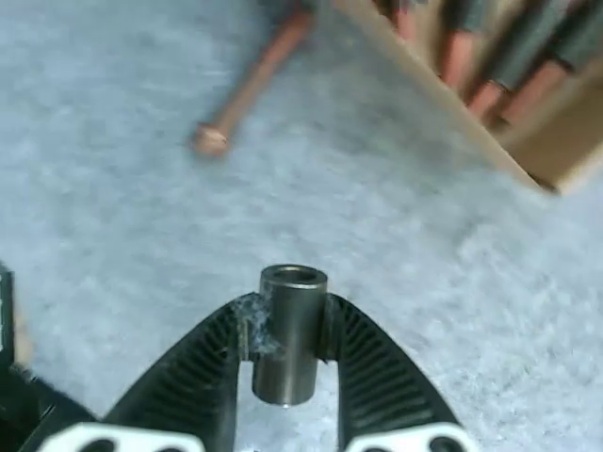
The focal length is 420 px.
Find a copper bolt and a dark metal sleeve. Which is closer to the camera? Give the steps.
Copper bolt: pixel (212, 137), depth: about 19.2 cm
Dark metal sleeve: pixel (292, 289), depth: about 11.1 cm
Compare the depths: 11.1 < 19.2
Closer to the camera: dark metal sleeve
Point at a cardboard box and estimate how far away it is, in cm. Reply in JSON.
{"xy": [551, 151], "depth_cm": 17.6}
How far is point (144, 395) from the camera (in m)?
0.082
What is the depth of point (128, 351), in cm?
24.3
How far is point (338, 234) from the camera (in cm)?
22.0
